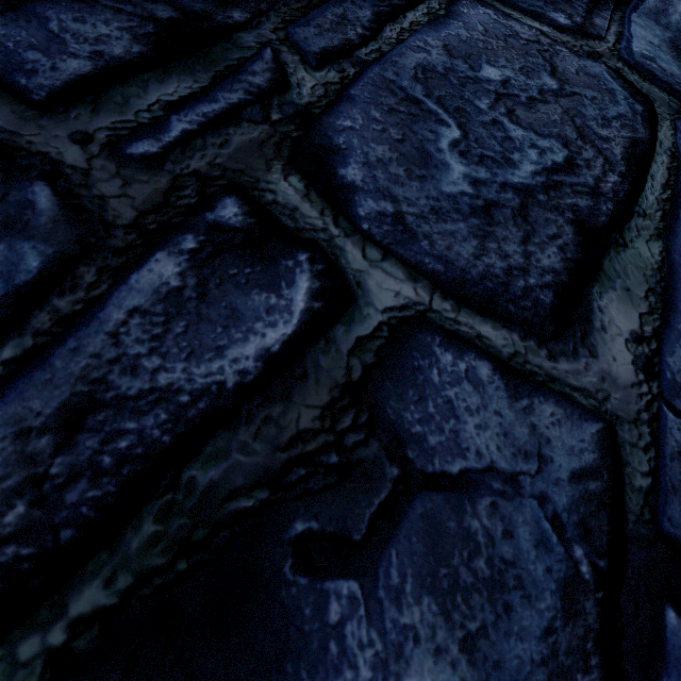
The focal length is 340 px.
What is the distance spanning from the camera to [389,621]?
0.38 meters

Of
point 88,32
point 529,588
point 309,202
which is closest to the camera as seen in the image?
point 529,588

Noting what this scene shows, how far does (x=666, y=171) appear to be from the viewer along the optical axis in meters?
0.98

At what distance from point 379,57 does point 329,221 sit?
23.1 inches

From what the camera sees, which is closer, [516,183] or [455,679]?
[455,679]

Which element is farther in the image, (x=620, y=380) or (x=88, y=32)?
(x=88, y=32)

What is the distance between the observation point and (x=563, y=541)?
461mm

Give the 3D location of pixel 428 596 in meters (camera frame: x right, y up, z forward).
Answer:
(0.10, -0.30, 0.40)

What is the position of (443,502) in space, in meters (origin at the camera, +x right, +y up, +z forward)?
(0.13, -0.21, 0.44)

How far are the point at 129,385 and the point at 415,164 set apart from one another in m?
0.67

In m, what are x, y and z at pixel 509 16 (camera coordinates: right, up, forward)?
(0.59, 1.13, 1.19)

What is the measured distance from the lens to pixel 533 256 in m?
0.69

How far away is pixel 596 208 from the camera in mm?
819

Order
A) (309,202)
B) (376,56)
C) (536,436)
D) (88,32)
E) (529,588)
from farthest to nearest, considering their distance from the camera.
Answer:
(376,56) → (88,32) → (309,202) → (536,436) → (529,588)

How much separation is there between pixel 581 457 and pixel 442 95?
2.88ft

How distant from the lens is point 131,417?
40cm

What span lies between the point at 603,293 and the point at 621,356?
14cm

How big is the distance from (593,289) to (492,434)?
422 millimetres

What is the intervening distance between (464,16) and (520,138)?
1.91 ft

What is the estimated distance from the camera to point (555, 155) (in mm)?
874

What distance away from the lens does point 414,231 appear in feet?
2.09

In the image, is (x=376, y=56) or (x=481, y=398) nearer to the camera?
(x=481, y=398)

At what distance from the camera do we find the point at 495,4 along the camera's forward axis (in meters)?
1.20
